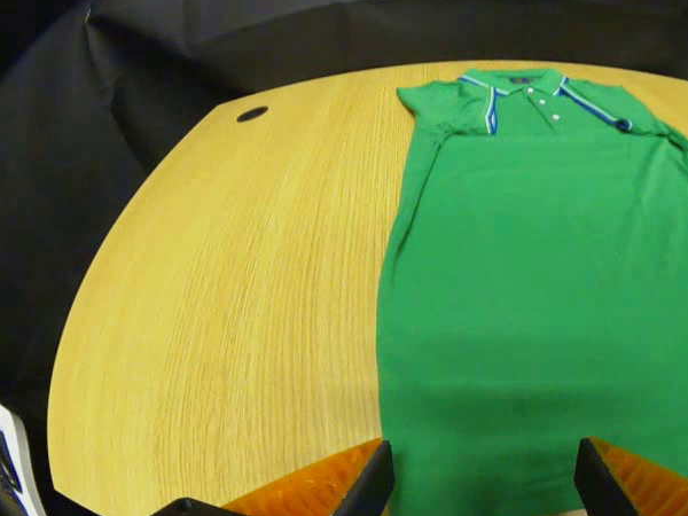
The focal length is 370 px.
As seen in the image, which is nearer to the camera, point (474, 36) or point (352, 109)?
point (352, 109)

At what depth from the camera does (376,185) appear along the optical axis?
314 millimetres

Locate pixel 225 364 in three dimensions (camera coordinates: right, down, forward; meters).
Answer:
(-0.084, 0.073, 0.229)

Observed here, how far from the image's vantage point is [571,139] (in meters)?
0.298

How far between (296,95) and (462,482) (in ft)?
2.088

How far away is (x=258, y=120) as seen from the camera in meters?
0.526

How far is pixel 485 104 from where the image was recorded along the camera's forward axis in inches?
14.67

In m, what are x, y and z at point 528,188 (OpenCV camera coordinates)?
(0.138, -0.066, 0.257)

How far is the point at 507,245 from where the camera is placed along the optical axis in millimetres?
223

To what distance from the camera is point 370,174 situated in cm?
32.8

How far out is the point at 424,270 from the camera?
0.751 ft

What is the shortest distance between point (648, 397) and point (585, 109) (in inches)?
15.46

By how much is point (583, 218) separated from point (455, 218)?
0.094m

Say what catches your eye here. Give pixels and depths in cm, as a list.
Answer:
- wooden bench (219, 321): 25.5 cm
- shirt (563, 321): 17.2 cm

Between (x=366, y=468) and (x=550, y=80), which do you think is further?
(x=550, y=80)

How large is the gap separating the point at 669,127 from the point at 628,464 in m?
0.426

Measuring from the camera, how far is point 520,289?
0.643 ft

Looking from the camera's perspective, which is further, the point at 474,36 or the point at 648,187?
the point at 474,36
